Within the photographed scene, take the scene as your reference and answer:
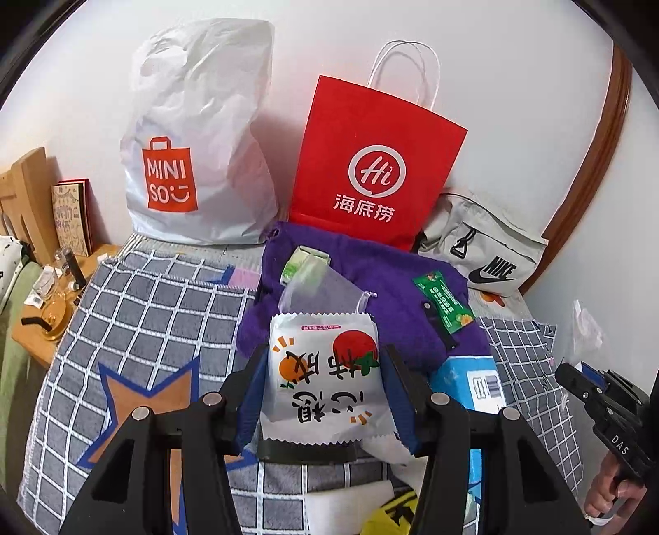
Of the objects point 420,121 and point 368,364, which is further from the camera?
point 420,121

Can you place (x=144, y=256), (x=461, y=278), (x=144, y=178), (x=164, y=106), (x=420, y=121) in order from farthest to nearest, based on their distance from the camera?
(x=461, y=278)
(x=144, y=256)
(x=420, y=121)
(x=144, y=178)
(x=164, y=106)

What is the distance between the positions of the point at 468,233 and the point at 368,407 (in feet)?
1.414

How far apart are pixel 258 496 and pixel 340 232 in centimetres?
38.8

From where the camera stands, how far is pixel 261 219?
373 millimetres

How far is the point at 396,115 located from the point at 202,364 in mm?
393

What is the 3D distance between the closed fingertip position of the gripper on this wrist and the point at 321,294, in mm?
188

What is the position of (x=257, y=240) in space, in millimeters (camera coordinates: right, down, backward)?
(-105, -71, -379)

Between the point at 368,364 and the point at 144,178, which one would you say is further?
the point at 144,178

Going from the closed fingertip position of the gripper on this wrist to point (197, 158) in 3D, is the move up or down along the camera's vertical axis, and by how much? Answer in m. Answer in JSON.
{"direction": "up", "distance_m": 0.179}

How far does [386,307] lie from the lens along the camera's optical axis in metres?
0.370

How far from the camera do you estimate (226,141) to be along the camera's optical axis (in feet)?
0.760

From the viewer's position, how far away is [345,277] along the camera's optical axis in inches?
14.92

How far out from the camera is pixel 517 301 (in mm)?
527

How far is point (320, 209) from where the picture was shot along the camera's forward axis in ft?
1.283

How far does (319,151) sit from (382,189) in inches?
4.34

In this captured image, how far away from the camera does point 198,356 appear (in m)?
0.250

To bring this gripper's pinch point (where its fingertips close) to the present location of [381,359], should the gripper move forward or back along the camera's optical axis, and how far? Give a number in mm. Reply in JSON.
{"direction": "back", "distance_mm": 21}

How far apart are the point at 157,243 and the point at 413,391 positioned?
402 millimetres

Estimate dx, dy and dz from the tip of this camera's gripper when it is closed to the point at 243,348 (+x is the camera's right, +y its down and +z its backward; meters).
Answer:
(-0.089, 0.033, -0.129)

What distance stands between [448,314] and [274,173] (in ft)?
1.325

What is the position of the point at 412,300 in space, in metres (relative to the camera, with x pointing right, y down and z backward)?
(0.142, 0.024, -0.399)

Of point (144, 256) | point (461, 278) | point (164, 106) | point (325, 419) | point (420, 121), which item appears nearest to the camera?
point (325, 419)

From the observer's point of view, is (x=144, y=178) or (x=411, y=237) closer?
(x=144, y=178)

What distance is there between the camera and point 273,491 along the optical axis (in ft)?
0.577

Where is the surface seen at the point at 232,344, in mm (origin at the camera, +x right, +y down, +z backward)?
(-105, 66, -269)

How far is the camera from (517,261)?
0.433 meters
